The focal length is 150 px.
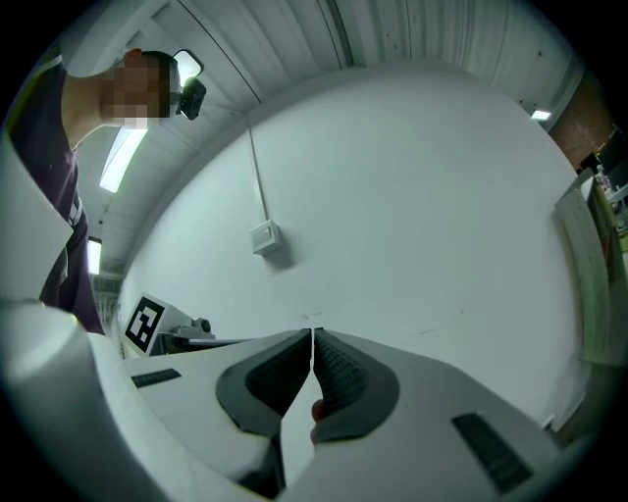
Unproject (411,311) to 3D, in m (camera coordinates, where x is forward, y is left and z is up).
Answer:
(0.313, -0.239, -0.145)

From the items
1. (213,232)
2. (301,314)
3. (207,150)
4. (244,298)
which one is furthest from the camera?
(207,150)

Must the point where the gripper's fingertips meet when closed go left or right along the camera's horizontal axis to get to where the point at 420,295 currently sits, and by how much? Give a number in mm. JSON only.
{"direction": "right", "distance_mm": 270}

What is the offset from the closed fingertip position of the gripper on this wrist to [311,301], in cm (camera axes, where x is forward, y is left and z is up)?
(29.2, 0.1, -8.3)

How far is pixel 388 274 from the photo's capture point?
1.154ft

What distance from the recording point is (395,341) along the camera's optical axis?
307 mm

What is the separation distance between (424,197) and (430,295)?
10.79 inches

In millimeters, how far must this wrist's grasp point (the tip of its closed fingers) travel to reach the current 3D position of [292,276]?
332

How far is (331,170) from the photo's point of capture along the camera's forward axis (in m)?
0.476

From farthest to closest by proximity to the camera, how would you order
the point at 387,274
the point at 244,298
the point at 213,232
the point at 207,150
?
the point at 207,150 > the point at 213,232 > the point at 244,298 > the point at 387,274

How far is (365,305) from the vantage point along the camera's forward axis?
35.3 cm

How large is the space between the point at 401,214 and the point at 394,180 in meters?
0.117

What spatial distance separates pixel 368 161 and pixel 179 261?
1.060 meters

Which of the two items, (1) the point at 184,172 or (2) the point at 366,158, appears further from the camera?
(1) the point at 184,172

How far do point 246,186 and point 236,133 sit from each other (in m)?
0.627

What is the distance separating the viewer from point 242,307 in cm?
46.6

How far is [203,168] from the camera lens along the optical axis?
33.33 inches

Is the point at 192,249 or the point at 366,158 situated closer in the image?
the point at 366,158

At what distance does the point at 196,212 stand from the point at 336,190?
807 mm

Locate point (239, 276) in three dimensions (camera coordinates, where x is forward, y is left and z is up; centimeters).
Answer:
(49.8, 26.9, -8.9)

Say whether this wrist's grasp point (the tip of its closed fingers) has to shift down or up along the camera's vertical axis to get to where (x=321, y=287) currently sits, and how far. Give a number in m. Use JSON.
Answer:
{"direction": "down", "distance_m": 0.044}

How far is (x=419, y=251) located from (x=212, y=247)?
30.41 inches

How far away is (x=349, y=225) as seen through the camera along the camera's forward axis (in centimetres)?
41.2

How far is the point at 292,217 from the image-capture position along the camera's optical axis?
0.478m

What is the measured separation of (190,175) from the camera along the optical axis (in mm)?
920

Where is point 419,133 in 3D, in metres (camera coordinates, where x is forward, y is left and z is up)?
(0.400, -0.399, 0.451)

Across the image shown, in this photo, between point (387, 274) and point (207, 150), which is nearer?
point (387, 274)
